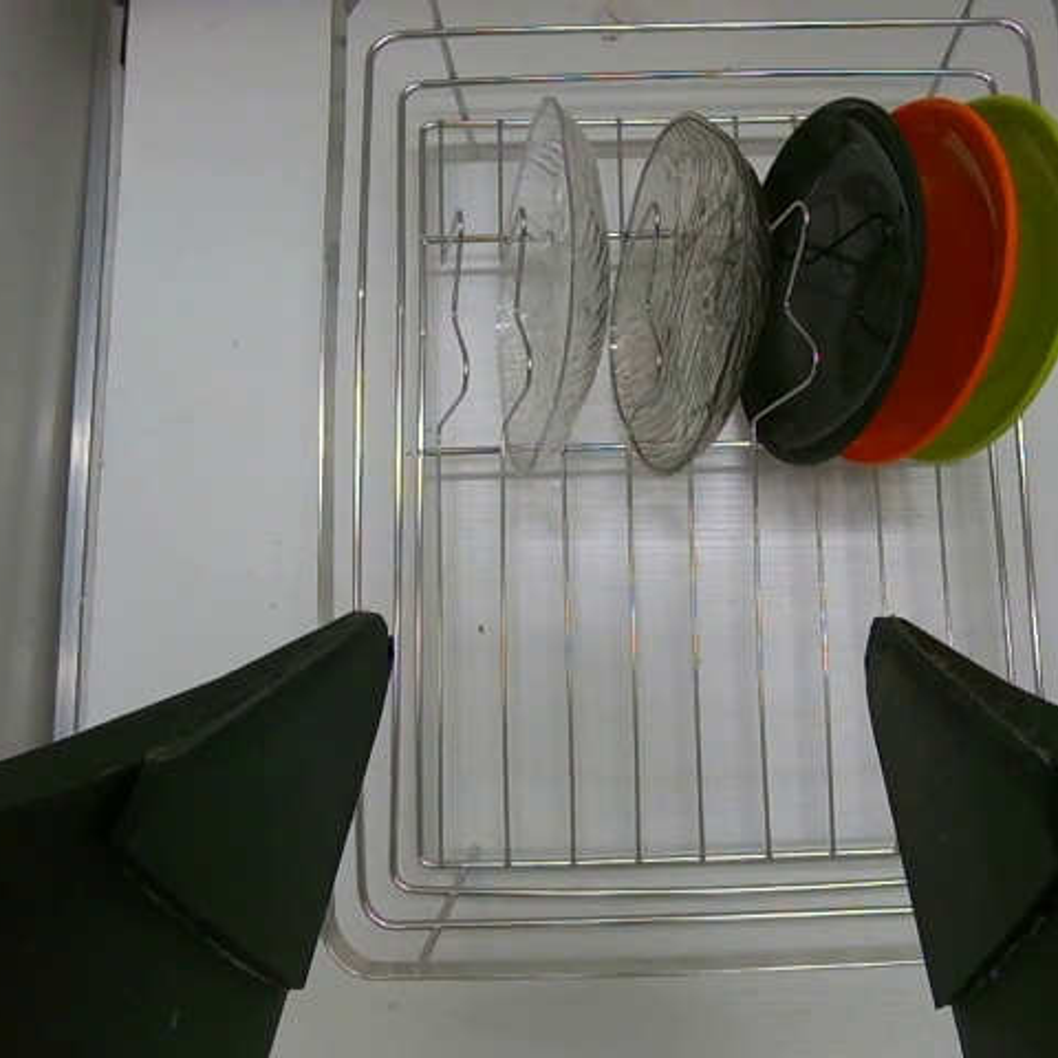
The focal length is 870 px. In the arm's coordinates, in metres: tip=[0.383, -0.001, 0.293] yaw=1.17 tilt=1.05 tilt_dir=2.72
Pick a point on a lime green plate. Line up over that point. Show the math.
Lime green plate: pixel (1054, 232)
Going straight down, the gripper lands at: (627, 663)
Error right in the image ≈ 0.153 m
Error up in the image ≈ 0.149 m
Image right, in the arm's axes = (cos(yaw), sin(yaw)) = (cos(1.17), sin(1.17)) = (0.390, 0.921)
Image up, in the arm's axes = (-sin(yaw), cos(yaw)) = (-0.921, 0.390)
Move = error right × image right + error up × image up = 0.153 × (0.390, 0.921) + 0.149 × (-0.921, 0.390) = (-0.078, 0.199) m
New position = tip + move = (0.383, -0.001) + (-0.078, 0.199) = (0.305, 0.198) m
Distance to move = √((-0.078)² + 0.199²) = 0.214 m
Lined up before the move (within 0.02 m)? 0.214 ≥ 0.02, so no
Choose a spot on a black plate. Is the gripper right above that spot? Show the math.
Black plate: pixel (843, 164)
Going straight down, the gripper lands at: (627, 663)
Error right in the image ≈ 0.086 m
Error up in the image ≈ 0.195 m
Image right, in the arm's axes = (cos(yaw), sin(yaw)) = (cos(1.17), sin(1.17)) = (0.390, 0.921)
Image up, in the arm's axes = (-sin(yaw), cos(yaw)) = (-0.921, 0.390)
Move = error right × image right + error up × image up = 0.086 × (0.390, 0.921) + 0.195 × (-0.921, 0.390) = (-0.146, 0.155) m
New position = tip + move = (0.383, -0.001) + (-0.146, 0.155) = (0.237, 0.154) m
Distance to move = √((-0.146)² + 0.155²) = 0.213 m
Lined up (within 0.02 m)? 0.213 ≥ 0.02, so no
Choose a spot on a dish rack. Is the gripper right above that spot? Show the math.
Dish rack: pixel (622, 781)
Going straight down, the gripper lands at: (627, 663)
Error right in the image ≈ -0.003 m
Error up in the image ≈ -0.057 m
Image right, in the arm's axes = (cos(yaw), sin(yaw)) = (cos(1.17), sin(1.17)) = (0.390, 0.921)
Image up, in the arm's axes = (-sin(yaw), cos(yaw)) = (-0.921, 0.390)
Move = error right × image right + error up × image up = -0.003 × (0.390, 0.921) + (-0.057) × (-0.921, 0.390) = (0.051, -0.025) m
New position = tip + move = (0.383, -0.001) + (0.051, -0.025) = (0.434, -0.026) m
Distance to move = √(0.051² + (-0.025)²) = 0.057 m
Lined up (within 0.02 m)? 0.057 ≥ 0.02, so no
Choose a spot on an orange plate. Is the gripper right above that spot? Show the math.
Orange plate: pixel (970, 208)
Going straight down, the gripper lands at: (627, 663)
Error right in the image ≈ 0.127 m
Error up in the image ≈ 0.166 m
Image right, in the arm's axes = (cos(yaw), sin(yaw)) = (cos(1.17), sin(1.17)) = (0.390, 0.921)
Image up, in the arm's axes = (-sin(yaw), cos(yaw)) = (-0.921, 0.390)
Move = error right × image right + error up × image up = 0.127 × (0.390, 0.921) + 0.166 × (-0.921, 0.390) = (-0.103, 0.182) m
New position = tip + move = (0.383, -0.001) + (-0.103, 0.182) = (0.280, 0.181) m
Distance to move = √((-0.103)² + 0.182²) = 0.209 m
Lined up (within 0.02 m)? 0.209 ≥ 0.02, so no
